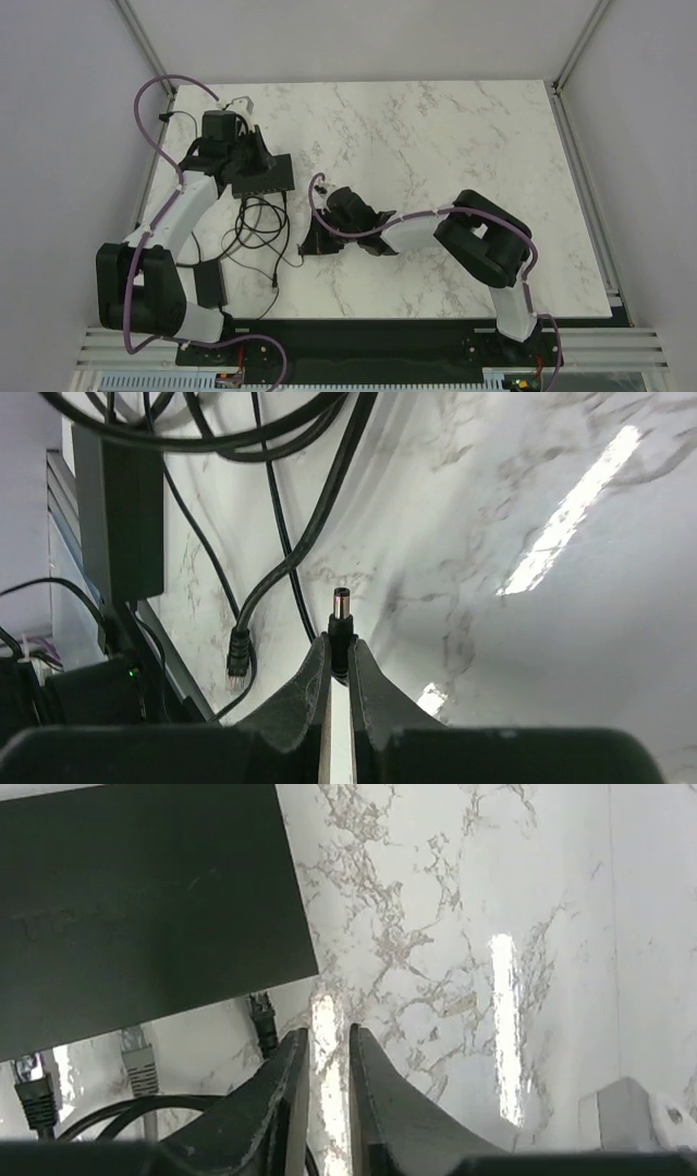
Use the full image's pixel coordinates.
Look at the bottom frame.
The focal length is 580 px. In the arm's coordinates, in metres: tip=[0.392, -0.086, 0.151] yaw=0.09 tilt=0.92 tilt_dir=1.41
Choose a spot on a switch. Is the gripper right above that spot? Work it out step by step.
Switch: pixel (97, 911)
Going straight down, the gripper lands at: (245, 1012)
Offset right in the image ≈ -0.063 m
Offset up in the image ≈ 0.044 m
Image right, in the arm's axes = (cos(yaw), sin(yaw)) = (cos(0.09), sin(0.09)) = (0.996, 0.090)
Image up, in the arm's axes = (-sin(yaw), cos(yaw)) = (-0.090, 0.996)
Move = offset right × image right + offset up × image up = -0.063 × (0.996, 0.090) + 0.044 × (-0.090, 0.996) = (-0.067, 0.038) m
New position = tip + move = (0.392, -0.086) + (-0.067, 0.038) = (0.325, -0.048) m
Length of the move = √((-0.067)² + 0.038²) = 0.077 m
Lined up (within 0.02 m)? 0.077 ≥ 0.02, so no
